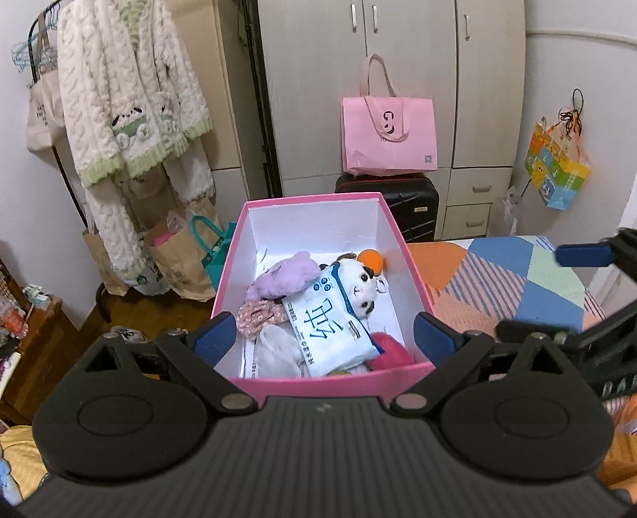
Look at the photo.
### Please identify which of the spot at (514, 50) and the spot at (144, 103) is nearest the camera.
the spot at (144, 103)

### Now find how far the spot at (154, 142) is from the spot at (454, 28). No need to be exact.
110 centimeters

### Is the spot at (490, 146) or the spot at (154, 142) the nearer one?
the spot at (154, 142)

### From the camera's viewpoint, is the spot at (100, 129) closer in than the spot at (153, 65)? (yes/no)
yes

### Work out how far the spot at (454, 28) is from the camera's viewpoint. No need to be exact.
79 centimeters

### how far is it the spot at (490, 146) to the spot at (153, 65)
No need to be exact.
134 centimeters

